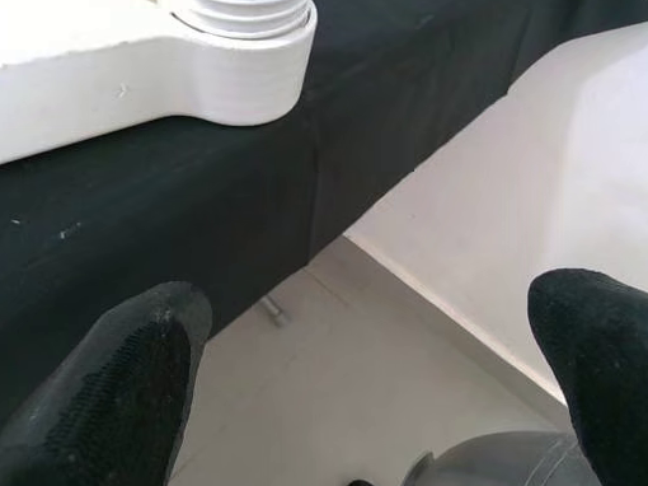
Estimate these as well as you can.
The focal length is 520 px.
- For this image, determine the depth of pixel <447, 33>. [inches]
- 13.3 inches.
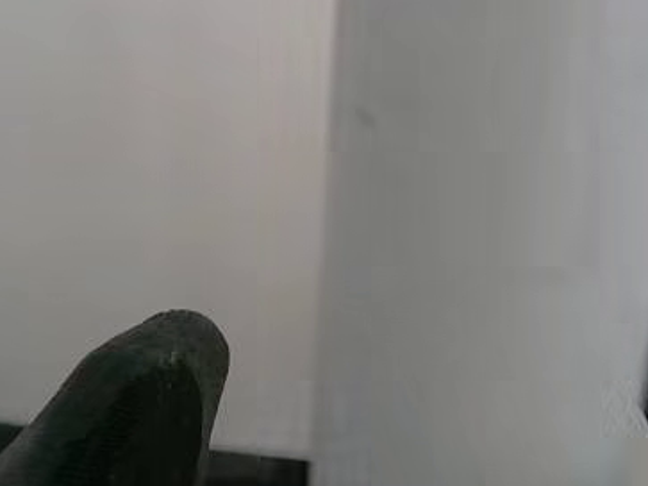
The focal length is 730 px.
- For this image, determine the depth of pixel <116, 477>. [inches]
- 2.7 inches.
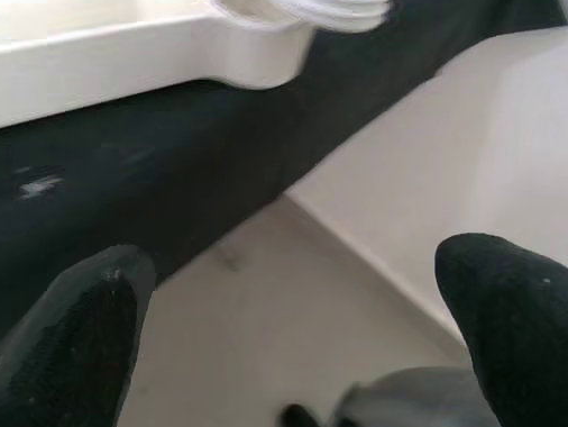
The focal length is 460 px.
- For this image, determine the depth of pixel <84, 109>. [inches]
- 8.4 inches.
